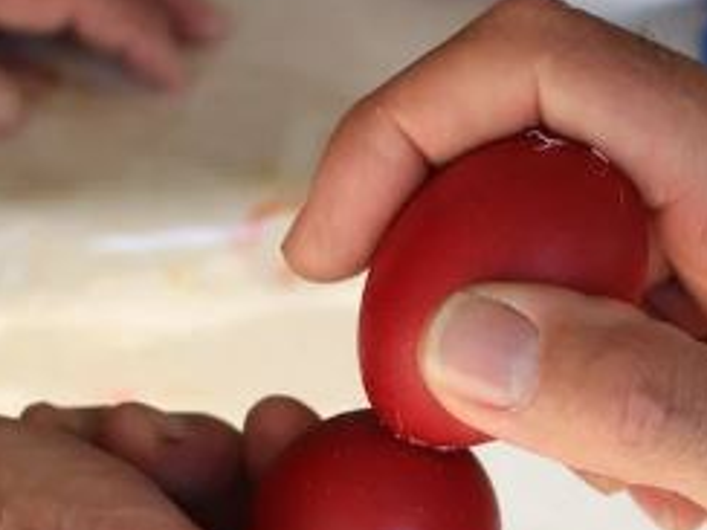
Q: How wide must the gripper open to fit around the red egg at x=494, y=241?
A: The physical width of the red egg at x=494, y=241 comes out to 2.0 in.
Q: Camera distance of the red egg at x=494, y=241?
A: Measured from the camera, the red egg at x=494, y=241 is 17.8 in away.
